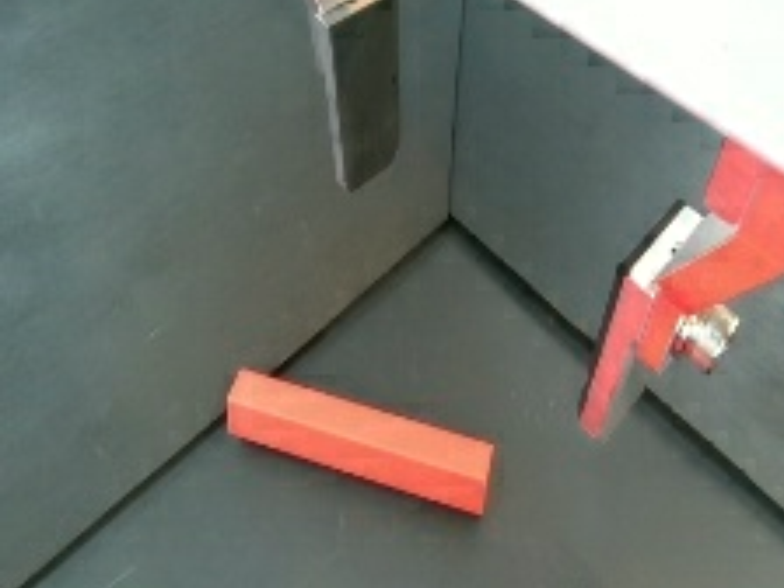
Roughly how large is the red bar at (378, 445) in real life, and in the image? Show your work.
Real span ~ 14.9 cm
Endpoints: (228, 398), (489, 481)
Span in the image = sqrt((489 - 228)**2 + (481 - 398)**2) = 274 px
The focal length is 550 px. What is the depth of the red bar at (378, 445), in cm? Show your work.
Depth = focal length * real span / span in the image = 550 * 14.9 / 274 = 29.9 cm
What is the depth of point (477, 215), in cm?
39.7
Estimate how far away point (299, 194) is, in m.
0.348
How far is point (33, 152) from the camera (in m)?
0.276
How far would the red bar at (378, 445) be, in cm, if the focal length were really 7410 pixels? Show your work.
Depth = focal length * real span / span in the image = 7410 * 14.9 / 274 = 403.0 cm
